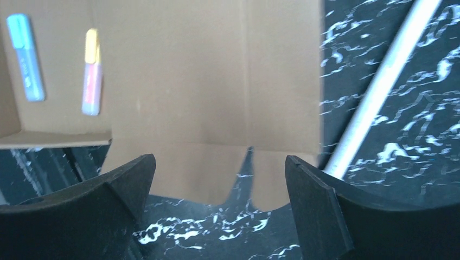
Should the hand be moved left or right to match up with the blue marker at pixel (18, 23)?
Answer: left
Does reaching the box at pixel (176, 88) mean moving the hand left or right?
Answer: left
Along the direction of approach, how far does the box at pixel (176, 88) lie ahead of the tips? Give it in cm. A rough figure will do.
Answer: 11 centimeters
How far is the blue marker at pixel (18, 23) beyond where the jaws currently end, along the gripper axis? Give it in cm. A rough figure will do.
Answer: 26 centimeters
